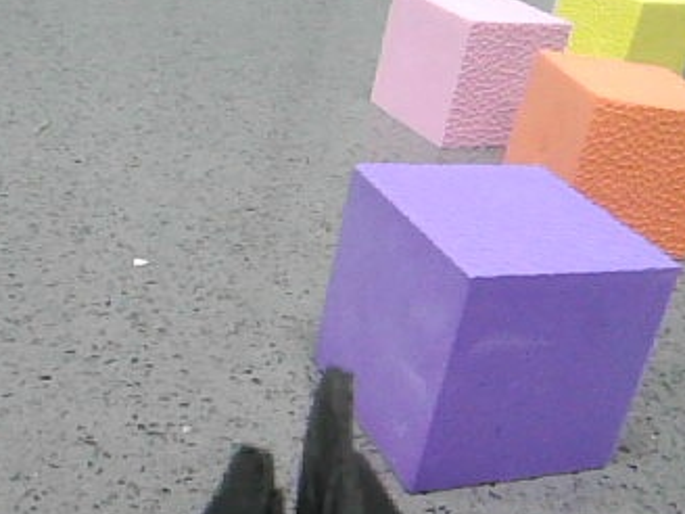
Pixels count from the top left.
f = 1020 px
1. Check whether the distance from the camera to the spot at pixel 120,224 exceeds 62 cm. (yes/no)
no
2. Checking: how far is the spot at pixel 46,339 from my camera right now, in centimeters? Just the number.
27
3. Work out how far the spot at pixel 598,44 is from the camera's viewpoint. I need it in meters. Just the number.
0.59
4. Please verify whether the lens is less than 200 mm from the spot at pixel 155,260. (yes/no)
no
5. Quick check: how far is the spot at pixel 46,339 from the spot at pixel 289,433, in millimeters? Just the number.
70
